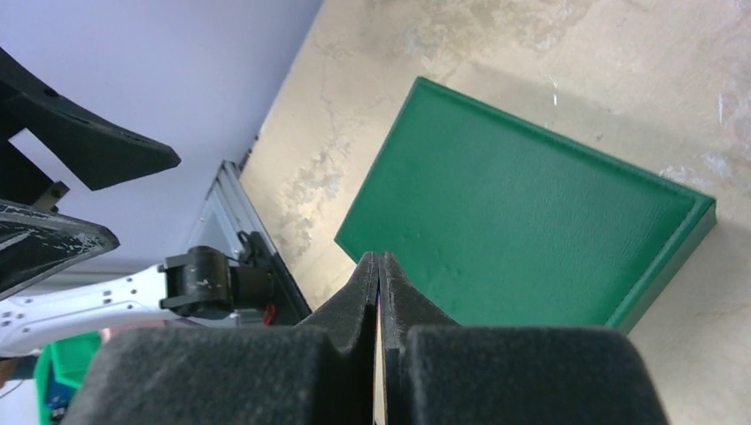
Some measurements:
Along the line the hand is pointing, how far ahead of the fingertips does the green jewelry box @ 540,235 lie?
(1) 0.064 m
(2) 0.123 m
(1) 0.064 m
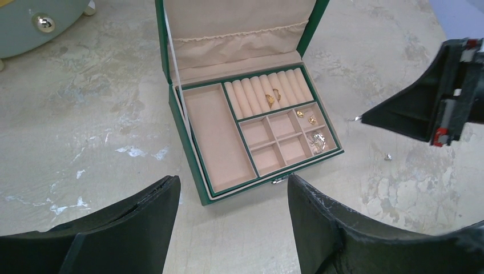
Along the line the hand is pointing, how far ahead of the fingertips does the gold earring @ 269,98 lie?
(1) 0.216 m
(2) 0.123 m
(1) 0.216 m
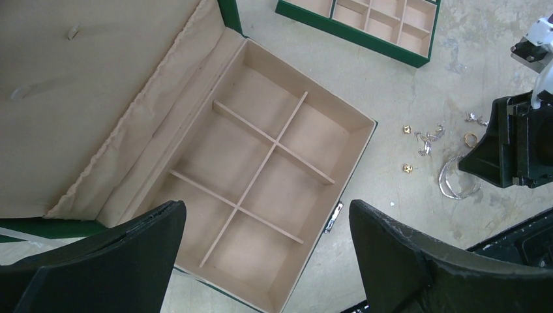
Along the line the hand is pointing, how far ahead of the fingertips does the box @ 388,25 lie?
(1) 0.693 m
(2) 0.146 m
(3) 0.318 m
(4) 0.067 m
(3) 0.318 m
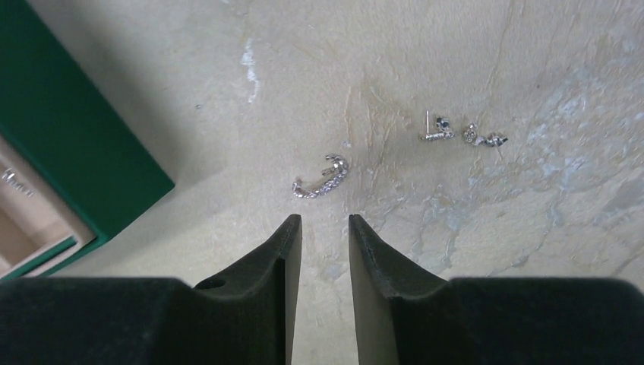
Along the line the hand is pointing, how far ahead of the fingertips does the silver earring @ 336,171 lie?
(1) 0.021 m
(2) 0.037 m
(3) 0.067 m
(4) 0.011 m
(2) 0.037 m
